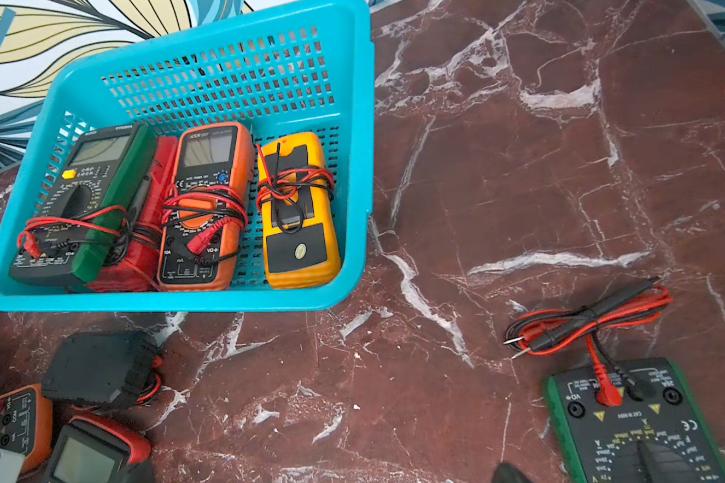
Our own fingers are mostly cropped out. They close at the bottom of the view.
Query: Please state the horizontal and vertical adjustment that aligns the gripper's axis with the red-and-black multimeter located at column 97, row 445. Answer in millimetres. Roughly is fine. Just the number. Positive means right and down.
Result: -204, 199
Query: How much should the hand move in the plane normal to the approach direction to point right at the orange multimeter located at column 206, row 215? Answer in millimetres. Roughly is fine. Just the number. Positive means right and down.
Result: -109, 27
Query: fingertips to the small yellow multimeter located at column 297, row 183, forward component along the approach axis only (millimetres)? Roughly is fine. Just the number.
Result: 277
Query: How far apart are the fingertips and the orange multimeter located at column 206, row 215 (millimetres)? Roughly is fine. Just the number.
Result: 300
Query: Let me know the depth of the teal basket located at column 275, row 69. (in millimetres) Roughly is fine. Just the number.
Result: 378
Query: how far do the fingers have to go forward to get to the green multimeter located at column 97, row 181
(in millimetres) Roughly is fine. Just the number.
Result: 285
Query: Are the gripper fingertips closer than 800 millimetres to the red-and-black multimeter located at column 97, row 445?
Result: yes
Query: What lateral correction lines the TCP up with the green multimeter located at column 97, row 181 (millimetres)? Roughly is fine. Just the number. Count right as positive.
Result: -211
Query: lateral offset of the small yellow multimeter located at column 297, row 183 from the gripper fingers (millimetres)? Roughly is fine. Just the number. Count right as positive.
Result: -20
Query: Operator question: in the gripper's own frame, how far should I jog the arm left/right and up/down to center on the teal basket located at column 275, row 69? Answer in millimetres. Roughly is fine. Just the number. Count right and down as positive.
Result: -44, -92
